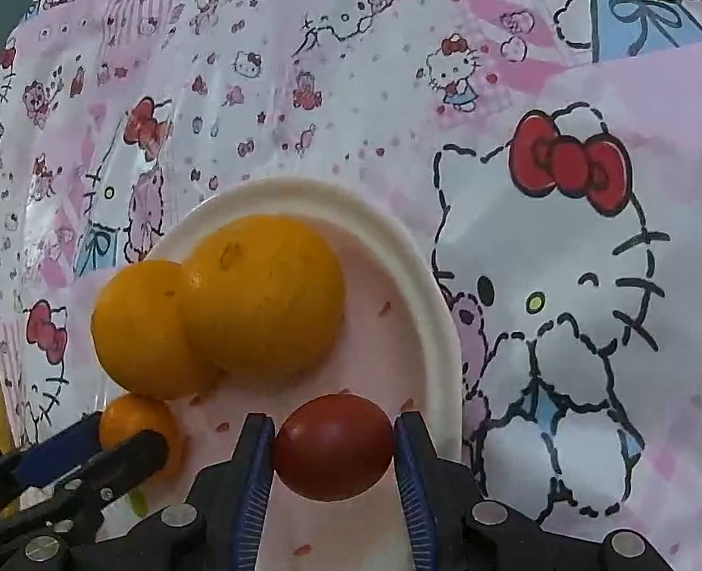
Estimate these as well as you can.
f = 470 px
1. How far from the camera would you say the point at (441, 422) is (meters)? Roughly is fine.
0.13
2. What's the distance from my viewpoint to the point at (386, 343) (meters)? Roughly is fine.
0.17
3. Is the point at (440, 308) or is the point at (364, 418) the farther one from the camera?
point at (440, 308)
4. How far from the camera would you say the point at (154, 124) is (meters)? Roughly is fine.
0.28
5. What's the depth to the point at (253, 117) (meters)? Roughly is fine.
0.24
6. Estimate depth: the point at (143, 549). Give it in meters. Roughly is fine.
0.06
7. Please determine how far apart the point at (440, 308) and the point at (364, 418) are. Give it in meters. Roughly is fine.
0.04
